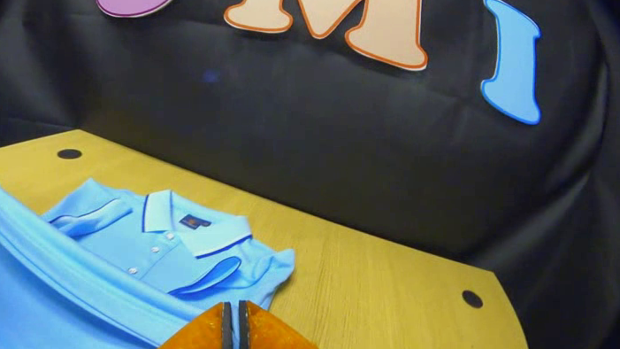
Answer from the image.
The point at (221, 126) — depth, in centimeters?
roughly 50.8 centimeters
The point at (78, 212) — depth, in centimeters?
roughly 29.5 centimeters
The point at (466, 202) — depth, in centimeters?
roughly 53.5 centimeters
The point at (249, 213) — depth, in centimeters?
roughly 47.3 centimeters
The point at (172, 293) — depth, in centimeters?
roughly 23.5 centimeters
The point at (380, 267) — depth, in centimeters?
roughly 43.5 centimeters
